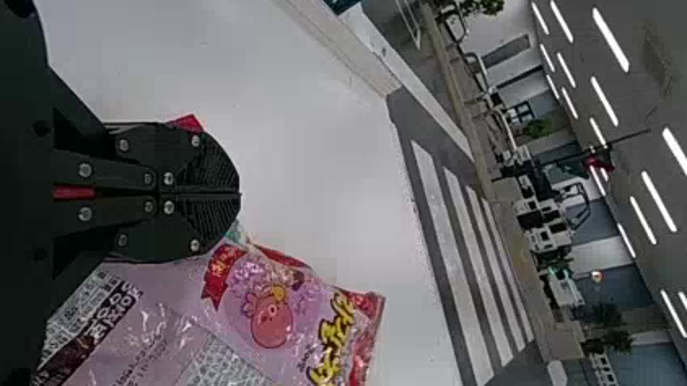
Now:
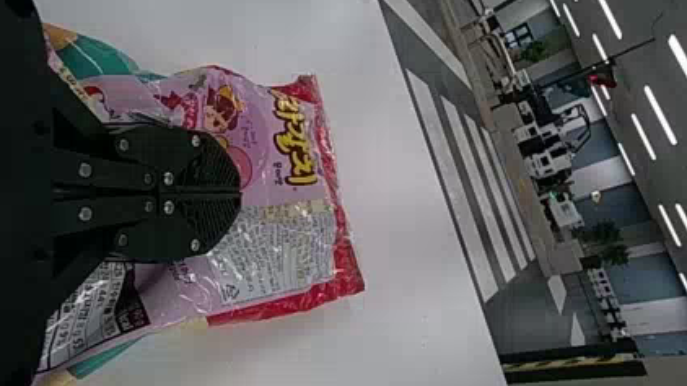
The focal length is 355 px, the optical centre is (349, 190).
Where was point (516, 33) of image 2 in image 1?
[518, 110]
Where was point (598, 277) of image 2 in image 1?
[600, 363]
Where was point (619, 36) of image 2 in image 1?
[615, 124]
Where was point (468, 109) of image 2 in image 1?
[469, 181]
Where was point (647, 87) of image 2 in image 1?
[644, 172]
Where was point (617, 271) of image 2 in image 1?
[620, 358]
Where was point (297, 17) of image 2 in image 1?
[301, 133]
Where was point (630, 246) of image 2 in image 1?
[634, 333]
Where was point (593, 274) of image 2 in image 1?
[595, 359]
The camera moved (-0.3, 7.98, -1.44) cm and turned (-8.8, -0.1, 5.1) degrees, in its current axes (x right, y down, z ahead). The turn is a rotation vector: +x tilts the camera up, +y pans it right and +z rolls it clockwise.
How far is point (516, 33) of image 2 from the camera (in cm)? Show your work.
In image 1: (518, 110)
Lens distortion: small
Corrected for the turn = (518, 110) rotated by (8.8, 0.1, -5.1) degrees = (517, 34)
Parallax in x = 517 − 516 = 1 px, too small to triangulate
Depth ≈ 1445.2 cm
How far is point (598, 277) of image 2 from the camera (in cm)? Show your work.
In image 1: (600, 363)
Lens distortion: small
Corrected for the turn = (600, 363) rotated by (8.8, 0.1, -5.1) degrees = (598, 279)
Parallax in y = 279 − 277 = 2 px, too small to triangulate
Depth ≈ 1294.5 cm
